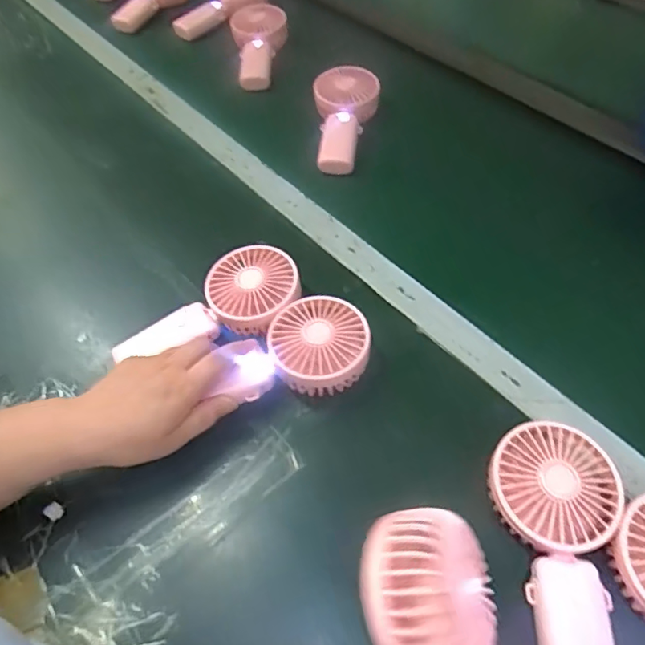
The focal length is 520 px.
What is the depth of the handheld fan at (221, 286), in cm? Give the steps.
Edge pixels: (119, 363), (260, 245)
Physical span ≈ 17.4 cm
Span in the image = √((260 − 119)² + (363 − 245)²) = 184 px
Depth = focal length × physical span / span in the image = 520 × 17.4 / 184 = 49.2 cm
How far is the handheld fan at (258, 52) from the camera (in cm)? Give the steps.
Edge pixels: (251, 4), (265, 90)
Physical span ≈ 13.7 cm
Span in the image = √((265 − 251)² + (90 − 4)²) = 87 px
Depth = focal length × physical span / span in the image = 520 × 13.7 / 87 = 81.9 cm
